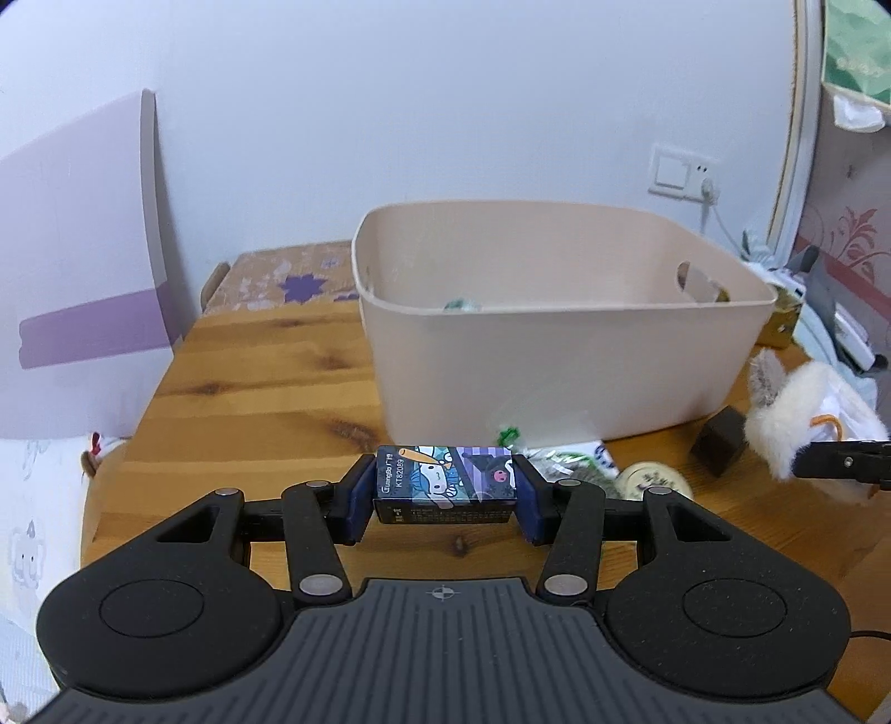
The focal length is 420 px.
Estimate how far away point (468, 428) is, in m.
0.239
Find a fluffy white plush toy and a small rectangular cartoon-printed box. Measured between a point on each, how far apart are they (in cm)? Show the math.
Fluffy white plush toy: pixel (799, 408), depth ≈ 14.7 cm
Small rectangular cartoon-printed box: pixel (425, 483), depth ≈ 13.2 cm
Offset across the image ≈ 18.1 cm
Depth offset = 14.7 - 13.2 = 1.5 cm
Total distance = sqrt(offset across the image^2 + depth offset^2) = sqrt(18.1^2 + 1.5^2) = 18.2 cm
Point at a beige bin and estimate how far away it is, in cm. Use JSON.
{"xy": [586, 340], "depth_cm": 20.2}
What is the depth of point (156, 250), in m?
0.475
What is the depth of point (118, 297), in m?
0.464
